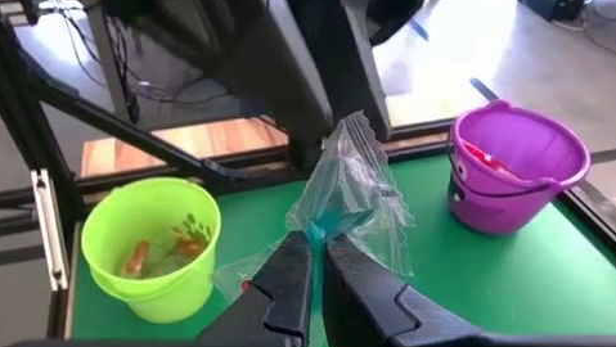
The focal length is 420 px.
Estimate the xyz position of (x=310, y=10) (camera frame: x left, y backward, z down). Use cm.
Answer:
(-0.1, -16.2, -6.2)

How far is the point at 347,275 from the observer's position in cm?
7.9

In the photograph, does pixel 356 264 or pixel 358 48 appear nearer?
pixel 356 264

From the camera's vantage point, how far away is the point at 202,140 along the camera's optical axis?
732mm

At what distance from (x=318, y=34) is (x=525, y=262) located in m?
0.541

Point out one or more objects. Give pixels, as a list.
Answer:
- candy (349, 199)

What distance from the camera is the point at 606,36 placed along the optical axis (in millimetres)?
3121

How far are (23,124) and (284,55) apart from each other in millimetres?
478

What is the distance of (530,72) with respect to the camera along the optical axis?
106.94 inches

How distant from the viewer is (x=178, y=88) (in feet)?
7.099

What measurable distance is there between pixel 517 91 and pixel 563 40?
94.7 centimetres

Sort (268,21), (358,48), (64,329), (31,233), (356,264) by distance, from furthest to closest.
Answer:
(31,233) > (64,329) > (358,48) > (268,21) > (356,264)

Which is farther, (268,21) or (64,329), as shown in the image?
(64,329)

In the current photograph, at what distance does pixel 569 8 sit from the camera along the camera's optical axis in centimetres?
332.9

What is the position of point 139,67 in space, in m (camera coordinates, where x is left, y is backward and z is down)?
(0.931, -2.269, -0.585)

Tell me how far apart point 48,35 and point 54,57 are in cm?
18.4

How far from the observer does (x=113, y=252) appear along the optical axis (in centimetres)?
47.2

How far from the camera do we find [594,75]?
8.948 ft
